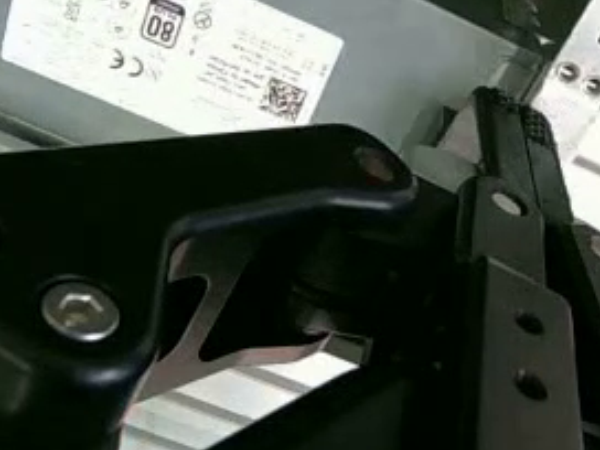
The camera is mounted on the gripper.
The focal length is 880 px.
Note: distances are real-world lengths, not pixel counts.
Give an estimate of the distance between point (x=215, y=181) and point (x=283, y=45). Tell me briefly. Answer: Point (x=215, y=181) and point (x=283, y=45) are 12.2 centimetres apart.
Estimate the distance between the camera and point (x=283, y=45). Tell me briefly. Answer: Point (x=283, y=45) is at a depth of 21.6 centimetres.
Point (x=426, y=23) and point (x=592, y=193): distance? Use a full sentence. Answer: Point (x=592, y=193) lies at a distance from point (x=426, y=23) of about 22.6 centimetres.
